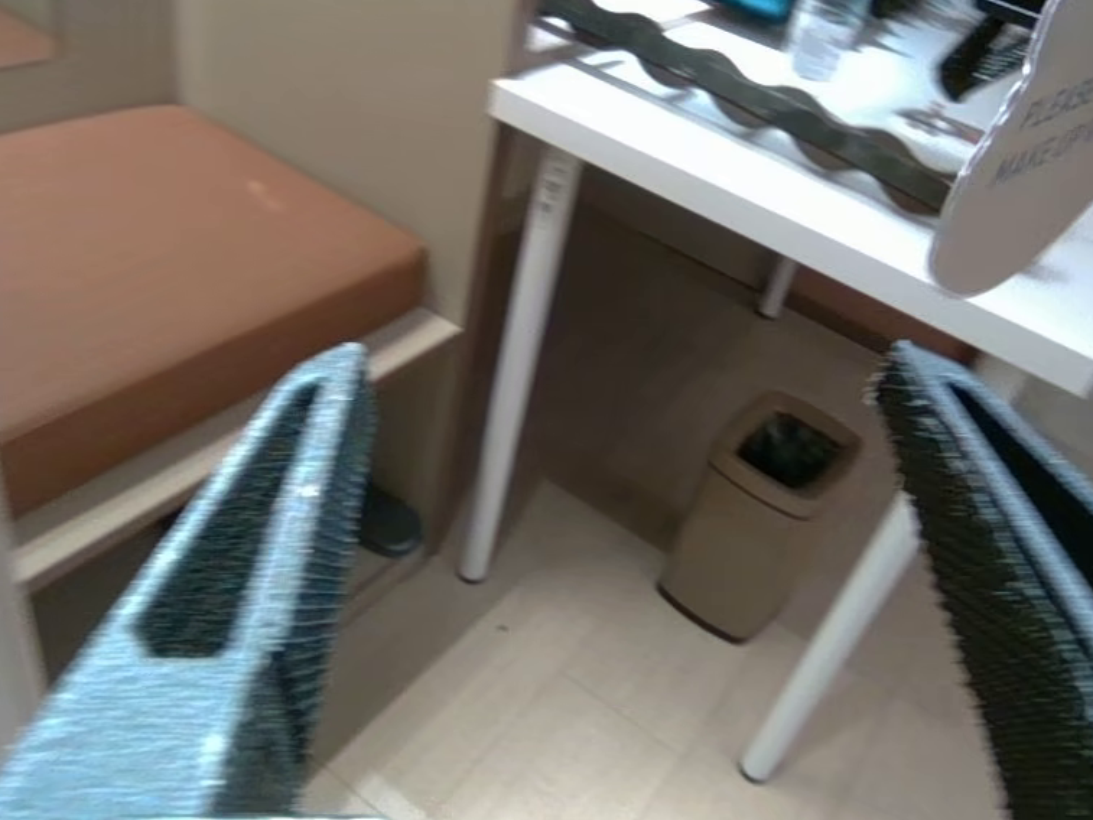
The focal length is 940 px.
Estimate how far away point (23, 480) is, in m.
0.72
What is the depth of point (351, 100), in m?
1.02
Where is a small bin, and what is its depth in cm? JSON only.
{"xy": [761, 510], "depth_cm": 121.8}
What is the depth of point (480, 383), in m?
1.23
